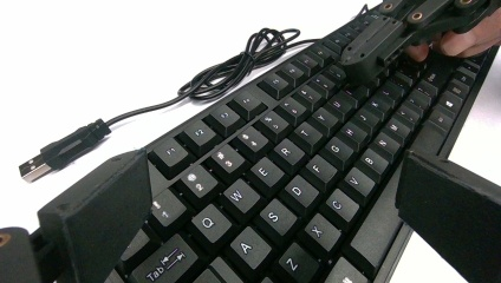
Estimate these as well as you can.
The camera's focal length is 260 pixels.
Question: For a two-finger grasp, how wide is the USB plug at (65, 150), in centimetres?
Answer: 1.3

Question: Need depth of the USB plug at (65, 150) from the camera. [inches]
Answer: 5.3

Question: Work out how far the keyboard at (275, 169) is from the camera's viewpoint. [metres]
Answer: 0.131

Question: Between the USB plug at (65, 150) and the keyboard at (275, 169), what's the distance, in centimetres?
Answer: 11.1

